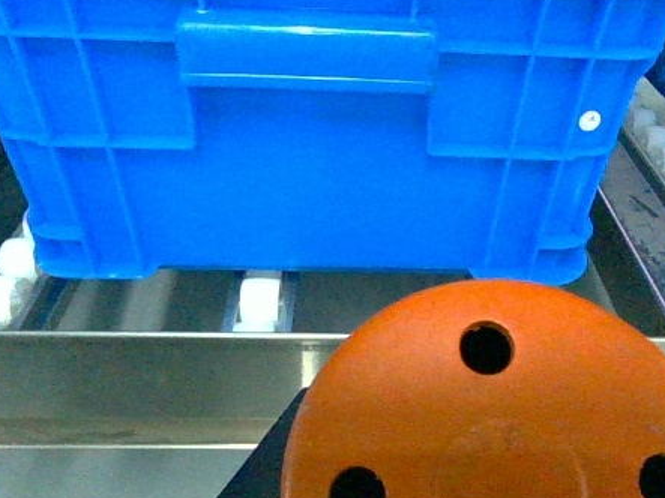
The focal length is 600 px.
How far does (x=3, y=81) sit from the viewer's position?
0.28 metres

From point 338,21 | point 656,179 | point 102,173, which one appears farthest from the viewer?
point 656,179

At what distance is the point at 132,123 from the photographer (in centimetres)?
28.3

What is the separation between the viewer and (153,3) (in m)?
0.25

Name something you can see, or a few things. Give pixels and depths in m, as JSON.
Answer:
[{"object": "orange cap", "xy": [508, 477], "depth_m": 0.060}]

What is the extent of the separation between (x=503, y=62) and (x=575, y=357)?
0.732 ft

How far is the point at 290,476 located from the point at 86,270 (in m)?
0.29

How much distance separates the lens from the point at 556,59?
0.26 meters

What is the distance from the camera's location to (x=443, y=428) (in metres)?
0.06

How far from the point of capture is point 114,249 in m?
0.33

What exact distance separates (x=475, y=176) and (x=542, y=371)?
0.24 metres

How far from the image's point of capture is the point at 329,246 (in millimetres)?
318

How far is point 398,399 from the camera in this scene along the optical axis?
64 mm

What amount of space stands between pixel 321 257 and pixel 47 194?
13.9cm

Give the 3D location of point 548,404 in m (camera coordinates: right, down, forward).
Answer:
(0.023, 0.017, 0.061)

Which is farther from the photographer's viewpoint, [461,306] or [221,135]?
[221,135]

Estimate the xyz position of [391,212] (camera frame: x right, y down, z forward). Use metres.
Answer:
(0.030, -0.018, 0.304)

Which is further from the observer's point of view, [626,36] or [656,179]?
[656,179]
